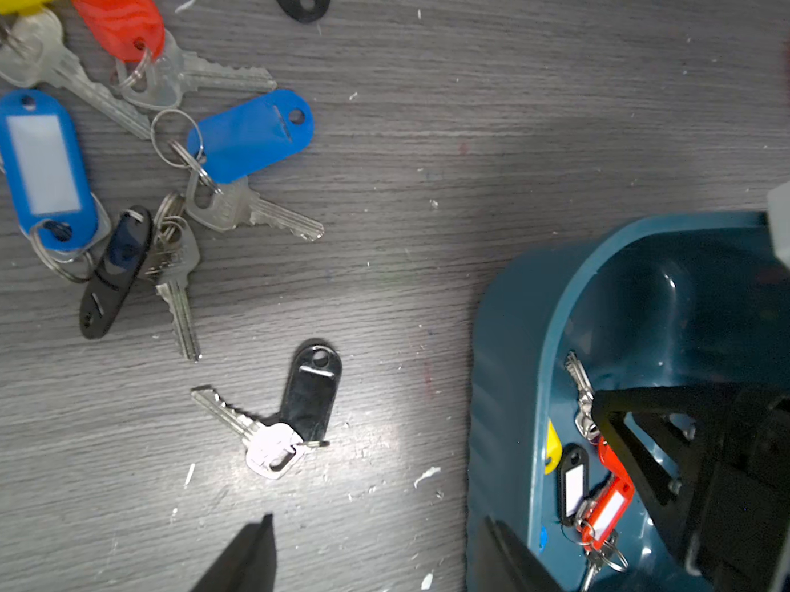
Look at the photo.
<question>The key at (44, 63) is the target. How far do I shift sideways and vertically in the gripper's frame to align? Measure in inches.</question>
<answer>4.1 in to the left, 4.1 in up</answer>
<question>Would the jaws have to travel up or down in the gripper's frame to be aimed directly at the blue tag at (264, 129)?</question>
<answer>Up</answer>
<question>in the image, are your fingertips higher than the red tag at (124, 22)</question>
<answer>No</answer>
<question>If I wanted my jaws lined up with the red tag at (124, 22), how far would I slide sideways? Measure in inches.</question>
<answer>3.1 in to the left</answer>
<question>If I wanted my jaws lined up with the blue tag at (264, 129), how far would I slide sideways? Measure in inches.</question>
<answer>1.5 in to the left</answer>
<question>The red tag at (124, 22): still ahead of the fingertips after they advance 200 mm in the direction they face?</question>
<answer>No</answer>
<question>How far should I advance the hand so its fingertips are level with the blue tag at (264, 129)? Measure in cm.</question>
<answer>10.0 cm</answer>
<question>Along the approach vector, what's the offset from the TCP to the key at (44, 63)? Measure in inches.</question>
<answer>3.4 in</answer>
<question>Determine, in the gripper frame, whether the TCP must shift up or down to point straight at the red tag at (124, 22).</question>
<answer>Up</answer>
